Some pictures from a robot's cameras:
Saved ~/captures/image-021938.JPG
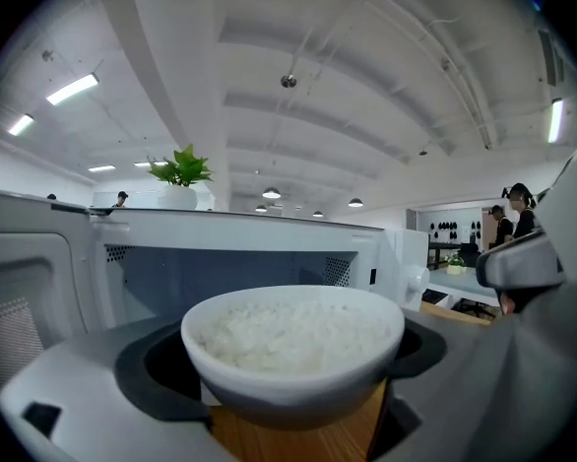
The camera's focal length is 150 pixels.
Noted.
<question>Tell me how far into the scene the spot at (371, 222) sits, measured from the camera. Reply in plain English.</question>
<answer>Measured from the camera, the spot at (371, 222) is 5.52 m away.</answer>
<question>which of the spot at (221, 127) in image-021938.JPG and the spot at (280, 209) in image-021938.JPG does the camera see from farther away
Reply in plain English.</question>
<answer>Between the spot at (221, 127) in image-021938.JPG and the spot at (280, 209) in image-021938.JPG, the greater distance from the camera belongs to the spot at (280, 209) in image-021938.JPG.</answer>
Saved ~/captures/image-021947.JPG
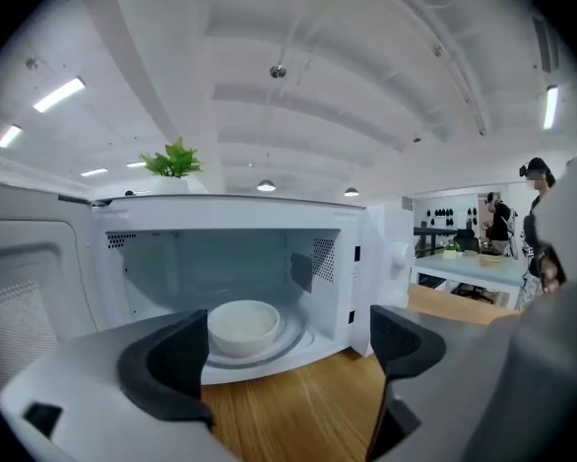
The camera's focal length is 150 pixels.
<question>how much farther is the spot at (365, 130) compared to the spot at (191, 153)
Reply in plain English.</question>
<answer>Along the optical axis, the spot at (365, 130) is offset behind the spot at (191, 153) by 3.16 m.</answer>
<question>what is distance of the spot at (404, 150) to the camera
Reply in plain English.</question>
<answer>The spot at (404, 150) sits 3.93 m from the camera.</answer>
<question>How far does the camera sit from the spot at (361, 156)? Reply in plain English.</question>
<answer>The spot at (361, 156) appears at a camera distance of 4.57 m.</answer>
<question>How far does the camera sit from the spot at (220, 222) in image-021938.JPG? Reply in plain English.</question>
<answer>The distance between the lens and the spot at (220, 222) in image-021938.JPG is 0.12 m.</answer>
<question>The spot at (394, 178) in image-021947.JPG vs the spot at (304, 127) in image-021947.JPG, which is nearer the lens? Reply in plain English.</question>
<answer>Between the spot at (394, 178) in image-021947.JPG and the spot at (304, 127) in image-021947.JPG, the one more in the foreground is the spot at (304, 127) in image-021947.JPG.</answer>
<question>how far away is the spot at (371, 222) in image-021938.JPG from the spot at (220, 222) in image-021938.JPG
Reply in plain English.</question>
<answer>Measured in 3D, the distance from the spot at (220, 222) in image-021938.JPG to the spot at (371, 222) in image-021938.JPG is 6.38 m.</answer>
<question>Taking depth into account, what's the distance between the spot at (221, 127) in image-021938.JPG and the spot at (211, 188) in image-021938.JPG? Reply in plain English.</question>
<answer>Measured point to point, the spot at (221, 127) in image-021938.JPG and the spot at (211, 188) in image-021938.JPG are 1.48 m apart.</answer>
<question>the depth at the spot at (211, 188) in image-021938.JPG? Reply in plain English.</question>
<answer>The camera depth at the spot at (211, 188) in image-021938.JPG is 3.37 m.</answer>
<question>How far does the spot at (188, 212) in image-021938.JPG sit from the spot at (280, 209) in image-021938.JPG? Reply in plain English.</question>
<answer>The distance separating the spot at (280, 209) in image-021938.JPG and the spot at (188, 212) in image-021938.JPG is roughly 6.31 m.</answer>
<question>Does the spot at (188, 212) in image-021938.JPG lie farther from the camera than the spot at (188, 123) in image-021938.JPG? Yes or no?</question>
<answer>no</answer>
